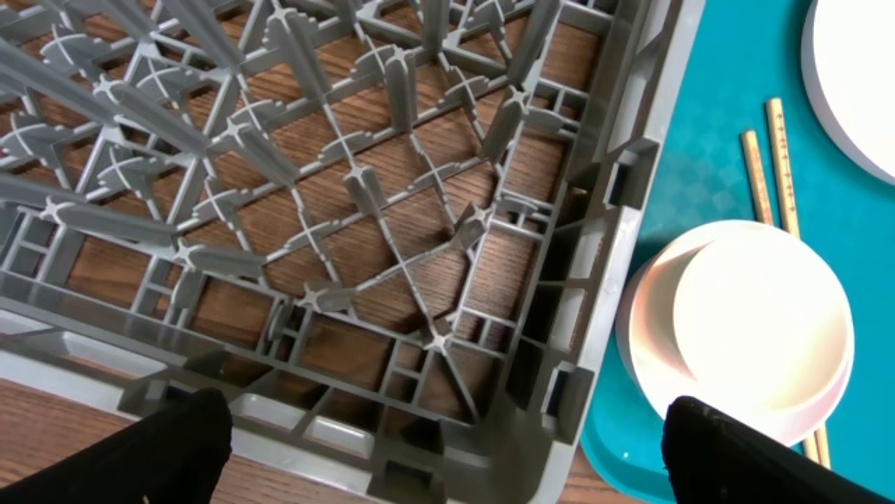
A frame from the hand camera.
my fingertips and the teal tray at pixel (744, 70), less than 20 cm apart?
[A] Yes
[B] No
B
